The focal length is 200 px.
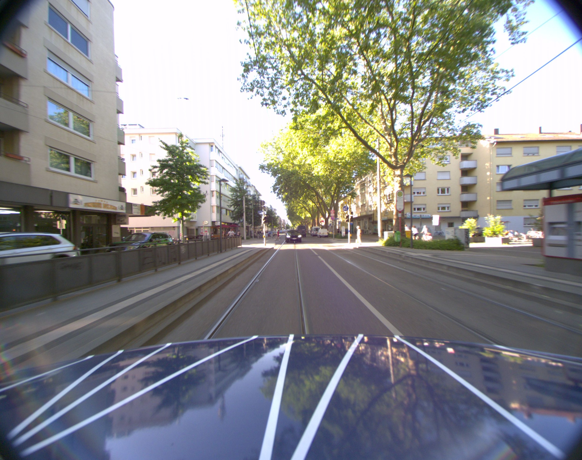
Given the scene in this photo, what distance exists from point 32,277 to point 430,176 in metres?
42.7

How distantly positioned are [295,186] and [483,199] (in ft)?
99.0

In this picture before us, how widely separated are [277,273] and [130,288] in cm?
461

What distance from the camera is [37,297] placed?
3.68 m

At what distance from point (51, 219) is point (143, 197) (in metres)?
19.9

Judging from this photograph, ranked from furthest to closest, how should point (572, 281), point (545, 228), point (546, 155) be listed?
point (546, 155) → point (545, 228) → point (572, 281)

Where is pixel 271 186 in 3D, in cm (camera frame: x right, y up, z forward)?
(-435, 959, 4306)

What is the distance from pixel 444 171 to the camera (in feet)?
113

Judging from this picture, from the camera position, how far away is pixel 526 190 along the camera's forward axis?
512 centimetres

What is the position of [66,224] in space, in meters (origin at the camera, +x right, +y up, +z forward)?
(-15.65, 0.54, 14.18)

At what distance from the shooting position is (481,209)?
109 ft

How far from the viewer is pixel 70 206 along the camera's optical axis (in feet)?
35.0

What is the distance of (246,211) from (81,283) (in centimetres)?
3517

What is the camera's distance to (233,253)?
12901 mm

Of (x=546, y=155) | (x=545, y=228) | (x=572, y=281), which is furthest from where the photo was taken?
(x=546, y=155)

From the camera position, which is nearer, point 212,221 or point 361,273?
point 361,273

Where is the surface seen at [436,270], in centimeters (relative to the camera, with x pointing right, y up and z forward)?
(503, -133, 713)

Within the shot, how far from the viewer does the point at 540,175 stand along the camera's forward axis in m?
5.63

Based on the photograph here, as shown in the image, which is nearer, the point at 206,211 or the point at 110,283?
the point at 110,283

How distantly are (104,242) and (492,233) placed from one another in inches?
1161

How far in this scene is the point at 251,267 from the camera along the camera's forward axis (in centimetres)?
926

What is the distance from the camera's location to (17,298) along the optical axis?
134 inches

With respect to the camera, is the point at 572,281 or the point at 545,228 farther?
the point at 545,228
